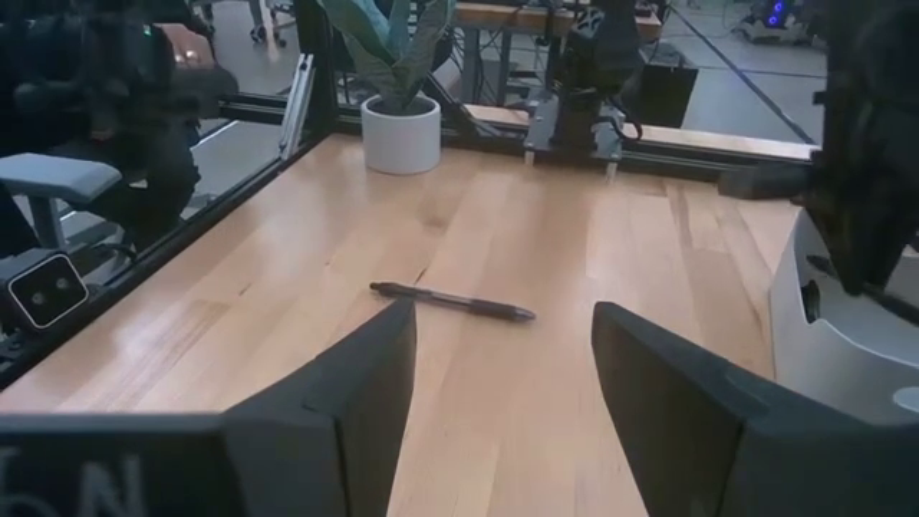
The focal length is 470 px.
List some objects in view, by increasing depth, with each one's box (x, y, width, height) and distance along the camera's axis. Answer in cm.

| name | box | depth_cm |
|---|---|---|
| white plastic container | [770, 211, 149, 214] | 25.9 |
| black camera | [0, 248, 89, 85] | 32.9 |
| black pen | [370, 283, 166, 39] | 38.5 |
| green potted plant | [319, 0, 136, 174] | 55.4 |
| white plant pot | [360, 96, 81, 79] | 56.8 |
| gray office chair | [0, 154, 122, 96] | 79.0 |

